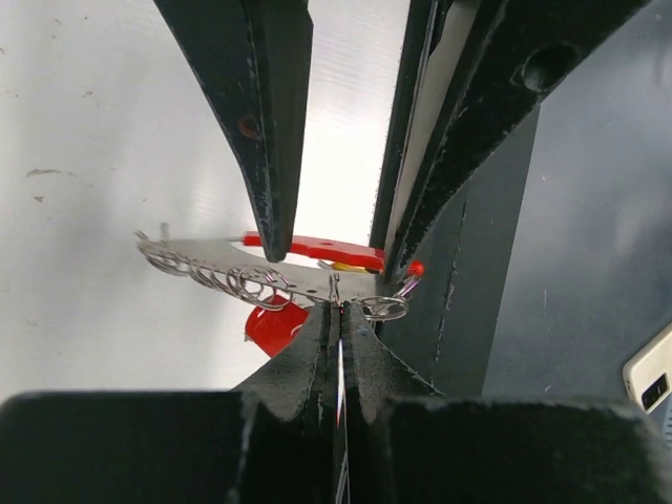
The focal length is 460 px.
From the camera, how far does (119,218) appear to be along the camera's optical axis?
11.91 inches

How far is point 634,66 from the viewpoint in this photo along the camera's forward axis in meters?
0.487

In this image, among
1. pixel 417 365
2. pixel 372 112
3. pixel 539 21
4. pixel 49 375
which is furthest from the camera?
pixel 417 365

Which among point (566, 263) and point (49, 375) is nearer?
point (49, 375)

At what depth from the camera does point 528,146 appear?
0.437 m

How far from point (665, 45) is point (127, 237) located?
1.941 ft

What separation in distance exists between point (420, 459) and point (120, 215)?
31.2 cm

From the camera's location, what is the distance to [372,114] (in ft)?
1.201

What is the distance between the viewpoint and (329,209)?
1.184 feet

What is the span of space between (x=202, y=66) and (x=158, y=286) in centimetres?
25.9

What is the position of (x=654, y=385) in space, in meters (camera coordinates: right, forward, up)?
(0.396, 0.551, -0.166)

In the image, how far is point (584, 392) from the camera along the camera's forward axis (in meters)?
0.515

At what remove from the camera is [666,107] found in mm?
517

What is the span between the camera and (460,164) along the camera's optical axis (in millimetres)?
94

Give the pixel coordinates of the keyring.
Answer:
(263,287)

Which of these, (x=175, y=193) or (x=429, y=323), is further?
(x=429, y=323)

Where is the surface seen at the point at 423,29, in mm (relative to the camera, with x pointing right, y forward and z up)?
(74, 382, 187)

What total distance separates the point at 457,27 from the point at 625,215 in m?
0.530
